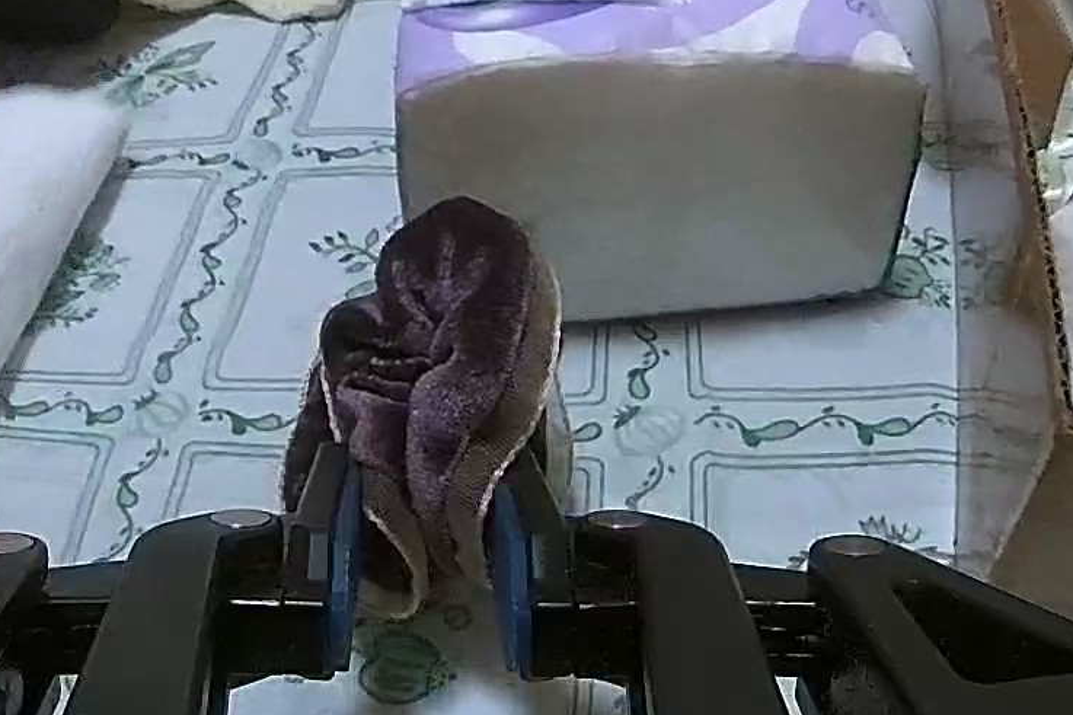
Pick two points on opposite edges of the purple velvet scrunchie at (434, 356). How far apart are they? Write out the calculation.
True size ≈ 4.3 cm
Edge pixels: (375, 530), (491, 206)
Apparent size = sqrt((491 - 375)^2 + (530 - 206)^2) = 344 px
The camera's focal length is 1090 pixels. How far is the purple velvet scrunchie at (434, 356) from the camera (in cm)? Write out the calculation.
Distance from the camera = focal length * true size / apparent size = 1090 * 4.3 / 344 = 13.6 cm
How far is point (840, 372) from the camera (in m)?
0.206
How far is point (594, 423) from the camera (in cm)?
20.8
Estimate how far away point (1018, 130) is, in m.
0.162
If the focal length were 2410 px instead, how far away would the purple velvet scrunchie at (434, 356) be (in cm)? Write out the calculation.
Distance from the camera = focal length * true size / apparent size = 2410 * 4.3 / 344 = 30.1 cm
